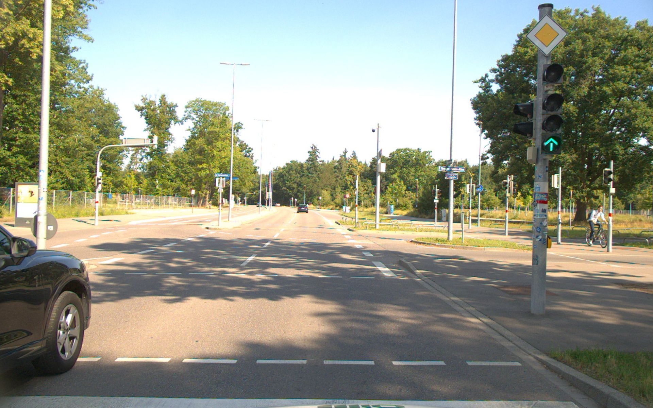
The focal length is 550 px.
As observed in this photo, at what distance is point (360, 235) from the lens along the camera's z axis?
27.2 m

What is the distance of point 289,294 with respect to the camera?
937cm

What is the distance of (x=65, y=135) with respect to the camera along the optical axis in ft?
172

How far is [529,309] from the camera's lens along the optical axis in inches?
319

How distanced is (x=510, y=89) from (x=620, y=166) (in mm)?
11962

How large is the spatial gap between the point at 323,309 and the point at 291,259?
716cm

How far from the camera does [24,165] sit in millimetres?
45353

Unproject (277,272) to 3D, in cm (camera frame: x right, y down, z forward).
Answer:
(-121, 152, 1225)

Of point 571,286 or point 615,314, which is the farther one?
point 571,286

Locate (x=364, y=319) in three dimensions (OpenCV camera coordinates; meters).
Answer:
(0.44, 1.52, 7.42)

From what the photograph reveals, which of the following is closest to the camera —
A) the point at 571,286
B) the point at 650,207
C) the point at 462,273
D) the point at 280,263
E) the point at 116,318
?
the point at 116,318

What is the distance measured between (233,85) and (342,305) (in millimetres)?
38211

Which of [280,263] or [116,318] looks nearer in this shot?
[116,318]

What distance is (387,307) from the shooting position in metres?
8.27

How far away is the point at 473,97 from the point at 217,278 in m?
50.1

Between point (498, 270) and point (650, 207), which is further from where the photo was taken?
point (650, 207)

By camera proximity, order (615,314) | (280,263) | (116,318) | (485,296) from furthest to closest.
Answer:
(280,263) → (485,296) → (615,314) → (116,318)

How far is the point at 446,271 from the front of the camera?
12688 mm

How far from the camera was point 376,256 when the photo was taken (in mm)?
16684

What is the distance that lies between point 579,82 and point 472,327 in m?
45.6

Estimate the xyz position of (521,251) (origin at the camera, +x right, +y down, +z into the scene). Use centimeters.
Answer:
(722, 185, 2088)

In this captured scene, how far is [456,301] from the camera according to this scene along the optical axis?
8.96 metres

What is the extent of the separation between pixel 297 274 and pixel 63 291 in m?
7.24
